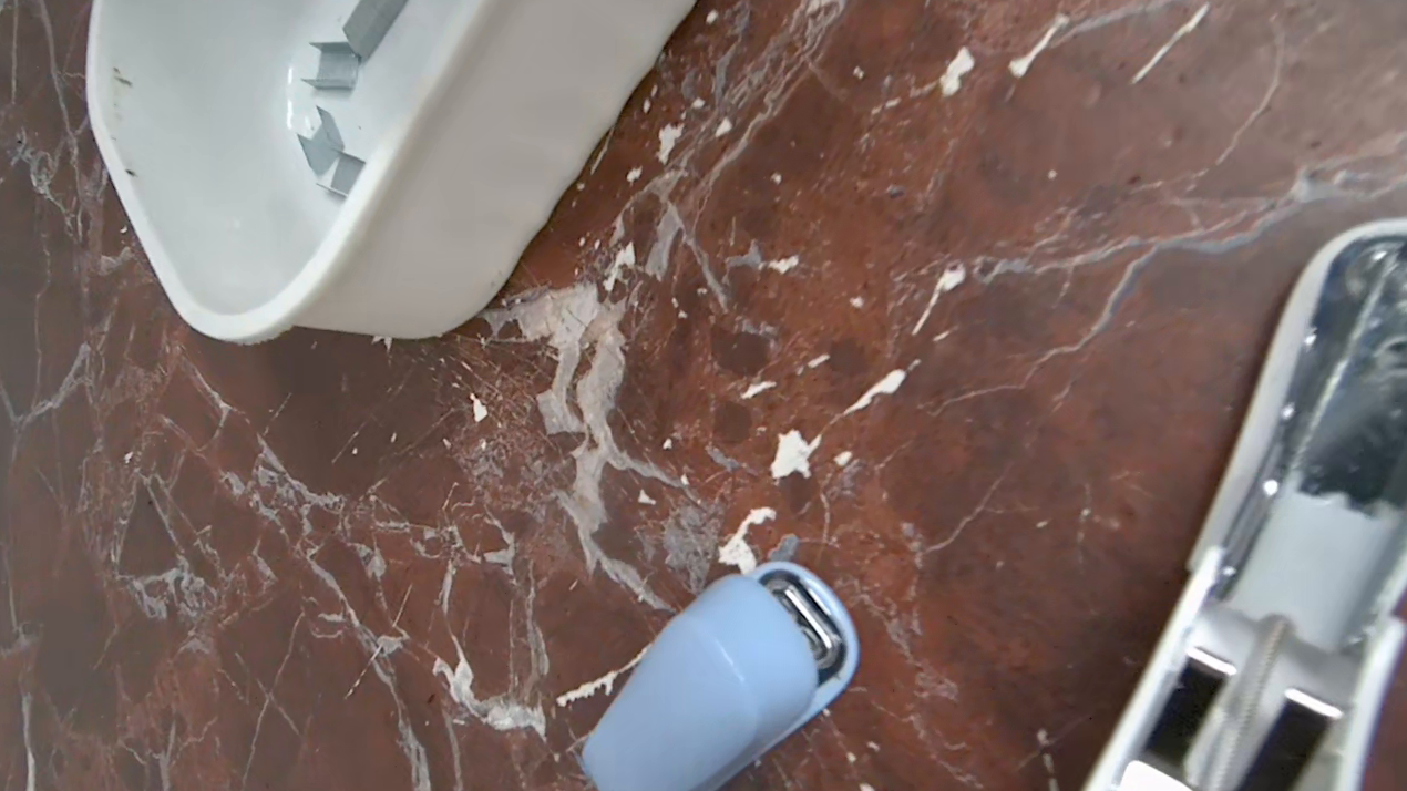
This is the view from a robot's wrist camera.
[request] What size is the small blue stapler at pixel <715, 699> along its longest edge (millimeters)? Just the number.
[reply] 61
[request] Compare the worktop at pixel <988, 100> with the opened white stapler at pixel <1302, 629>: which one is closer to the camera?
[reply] opened white stapler
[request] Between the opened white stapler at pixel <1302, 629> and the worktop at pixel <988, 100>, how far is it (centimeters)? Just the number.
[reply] 10.1
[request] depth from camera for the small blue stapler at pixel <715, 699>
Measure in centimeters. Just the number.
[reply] 13.0
